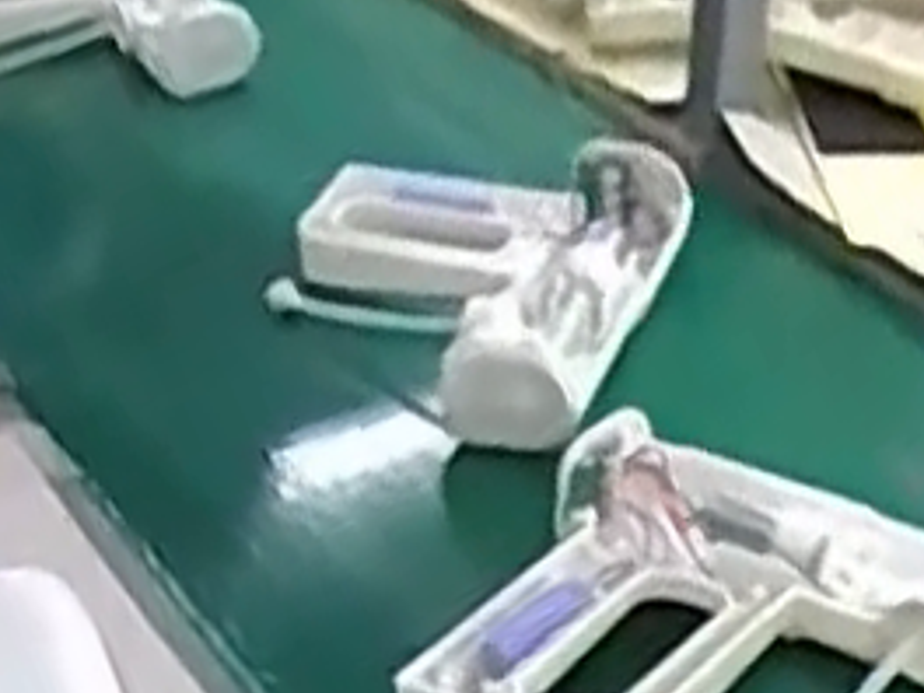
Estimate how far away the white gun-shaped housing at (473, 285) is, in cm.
98.5
